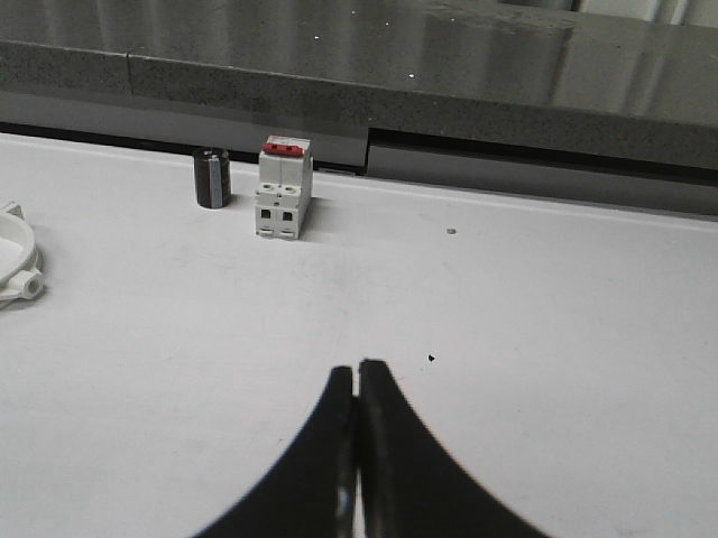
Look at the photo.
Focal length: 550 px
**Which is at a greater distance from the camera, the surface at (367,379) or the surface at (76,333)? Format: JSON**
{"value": "surface at (76,333)"}

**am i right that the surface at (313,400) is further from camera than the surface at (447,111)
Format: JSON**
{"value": false}

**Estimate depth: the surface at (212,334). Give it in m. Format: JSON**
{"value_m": 0.354}

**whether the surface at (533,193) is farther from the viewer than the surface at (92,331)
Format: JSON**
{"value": true}

